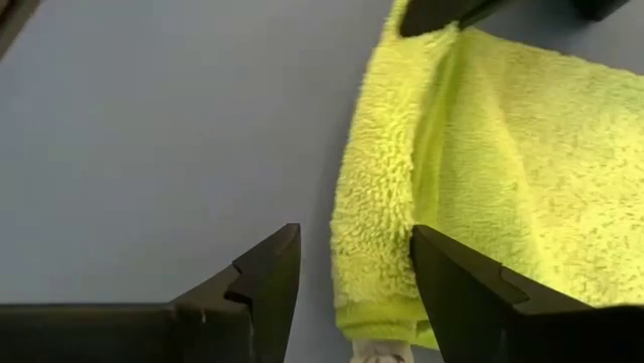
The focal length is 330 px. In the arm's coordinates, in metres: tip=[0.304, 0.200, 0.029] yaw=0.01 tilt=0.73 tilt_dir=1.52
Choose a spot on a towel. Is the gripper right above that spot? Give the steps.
Towel: at (459, 126)
Spot straight below the gripper: (352, 240)
Gap right in the picture: about 0.052 m
Gap up in the picture: about 0.055 m
Picture right, in the arm's axes = (cos(yaw), sin(yaw)) = (cos(0.01), sin(0.01)) = (1.000, 0.010)
Picture up, in the arm's axes = (-sin(yaw), cos(yaw)) = (-0.010, 1.000)
Move = gap right * picture right + gap up * picture up = 0.052 * (1.000, 0.010) + 0.055 * (-0.010, 1.000) = (0.051, 0.056) m
Target = tip + move = (0.304, 0.200) + (0.051, 0.056) = (0.355, 0.256) m
Length of the move = sqrt(0.051^2 + 0.056^2) = 0.076 m
Lined up (within 0.02 m)? 0.076 >= 0.02, so no
